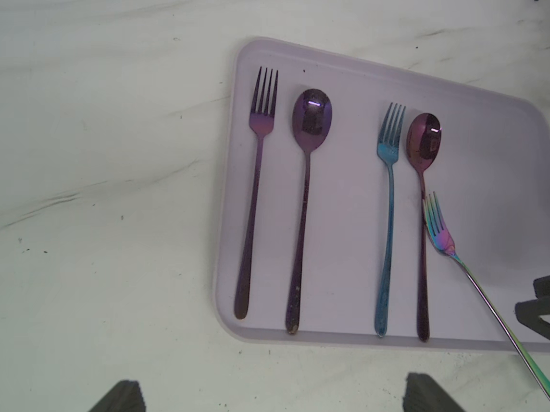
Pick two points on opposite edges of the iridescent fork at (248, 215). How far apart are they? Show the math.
Actual span ≈ 22.1 cm
Edges: (236, 317), (267, 69)
Span in pixels = sqrt((267 - 236)^2 + (317 - 69)^2) = 250 px
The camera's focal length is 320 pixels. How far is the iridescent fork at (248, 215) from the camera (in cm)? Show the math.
Distance = focal length * actual span / span in pixels = 320 * 22.1 / 250 = 28.3 cm
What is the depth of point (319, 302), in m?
0.28
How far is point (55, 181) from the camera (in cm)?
25.5
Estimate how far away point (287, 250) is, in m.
0.28
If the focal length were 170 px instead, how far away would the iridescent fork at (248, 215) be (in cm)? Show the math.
Distance = focal length * actual span / span in pixels = 170 * 22.1 / 250 = 15.0 cm
